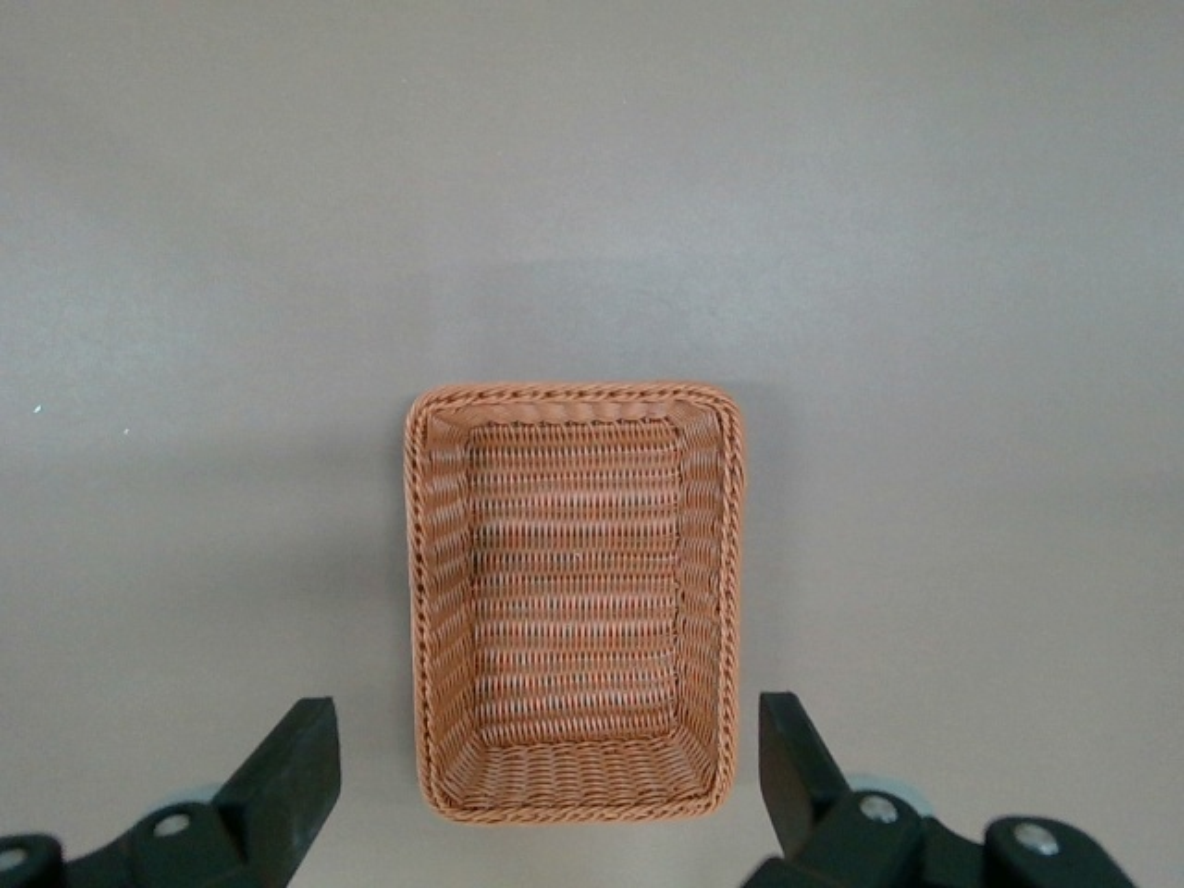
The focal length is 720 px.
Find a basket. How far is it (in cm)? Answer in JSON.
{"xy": [435, 592], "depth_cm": 53.4}
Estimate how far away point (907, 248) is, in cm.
55.2
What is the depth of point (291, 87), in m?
0.527
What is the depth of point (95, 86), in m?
0.524
